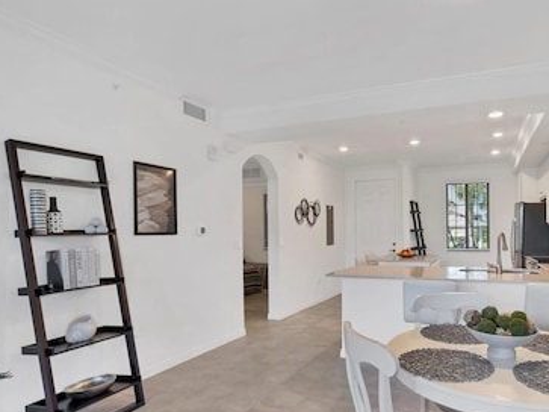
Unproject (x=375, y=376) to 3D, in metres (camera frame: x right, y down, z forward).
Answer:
(0.92, 1.53, 3.49)

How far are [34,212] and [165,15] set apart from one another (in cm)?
148

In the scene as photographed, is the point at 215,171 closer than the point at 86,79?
No

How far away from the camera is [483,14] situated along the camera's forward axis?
2423 mm

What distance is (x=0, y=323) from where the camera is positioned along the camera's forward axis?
8.94 ft

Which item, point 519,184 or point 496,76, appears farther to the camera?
point 519,184

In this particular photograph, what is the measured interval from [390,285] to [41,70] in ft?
10.2

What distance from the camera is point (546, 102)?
3.18 metres

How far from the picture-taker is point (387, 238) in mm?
7962

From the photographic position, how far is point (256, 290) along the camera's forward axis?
328 inches

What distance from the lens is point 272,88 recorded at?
3883 mm

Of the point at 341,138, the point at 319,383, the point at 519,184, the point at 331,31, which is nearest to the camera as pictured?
the point at 331,31

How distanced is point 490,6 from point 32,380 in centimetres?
371

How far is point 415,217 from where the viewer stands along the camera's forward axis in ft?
26.4

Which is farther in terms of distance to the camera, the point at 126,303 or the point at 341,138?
the point at 341,138

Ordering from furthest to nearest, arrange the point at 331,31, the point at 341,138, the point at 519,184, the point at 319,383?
the point at 519,184 > the point at 341,138 > the point at 319,383 > the point at 331,31

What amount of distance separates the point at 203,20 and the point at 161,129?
1438mm

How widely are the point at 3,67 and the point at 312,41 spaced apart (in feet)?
6.37

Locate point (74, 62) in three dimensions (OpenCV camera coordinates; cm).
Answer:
(-140, -101, 326)

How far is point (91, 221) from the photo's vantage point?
3.26 metres

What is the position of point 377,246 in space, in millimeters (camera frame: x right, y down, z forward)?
(2123, 826, 8074)

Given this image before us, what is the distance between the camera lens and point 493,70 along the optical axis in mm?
3167

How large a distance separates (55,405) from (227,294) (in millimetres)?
2236
